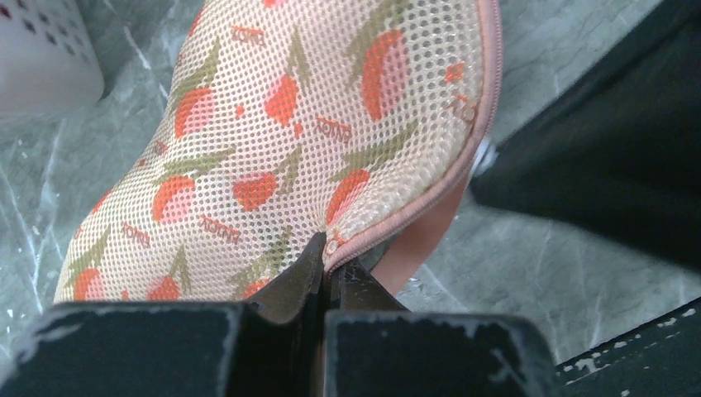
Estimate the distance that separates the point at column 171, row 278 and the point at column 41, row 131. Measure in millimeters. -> Best guess: 158 millimetres.
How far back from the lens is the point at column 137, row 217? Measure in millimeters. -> 181 millimetres.
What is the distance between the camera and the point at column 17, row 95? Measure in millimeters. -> 156 millimetres, roughly.
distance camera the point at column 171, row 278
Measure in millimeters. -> I'd estimate 176 millimetres.
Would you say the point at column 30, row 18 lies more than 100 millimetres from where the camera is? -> Yes
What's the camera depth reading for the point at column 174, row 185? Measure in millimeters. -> About 175 millimetres.
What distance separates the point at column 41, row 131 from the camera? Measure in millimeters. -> Roughly 238 millimetres.
